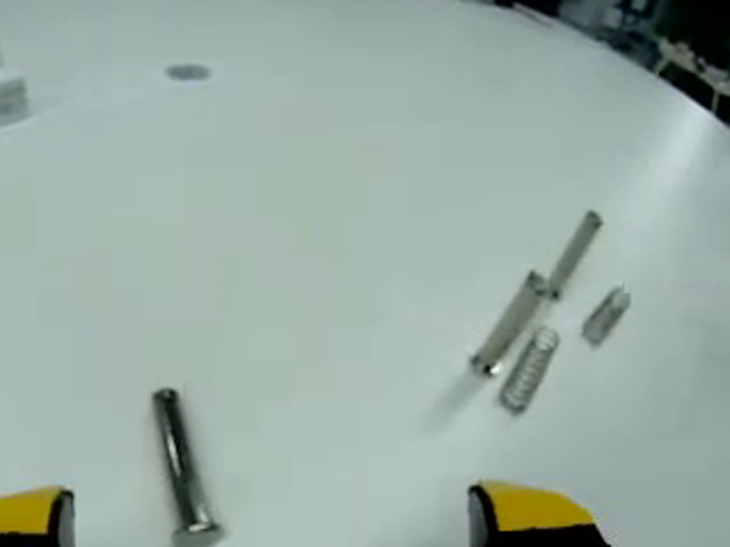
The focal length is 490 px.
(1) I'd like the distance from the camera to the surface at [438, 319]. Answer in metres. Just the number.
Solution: 0.245
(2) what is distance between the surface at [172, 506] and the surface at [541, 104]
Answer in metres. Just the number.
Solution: 0.608
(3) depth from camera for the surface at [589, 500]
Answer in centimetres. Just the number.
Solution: 18.8
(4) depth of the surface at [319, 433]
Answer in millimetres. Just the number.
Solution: 182
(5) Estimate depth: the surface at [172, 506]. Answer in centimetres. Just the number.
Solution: 14.3
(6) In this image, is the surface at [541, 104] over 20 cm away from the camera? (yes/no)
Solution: Yes
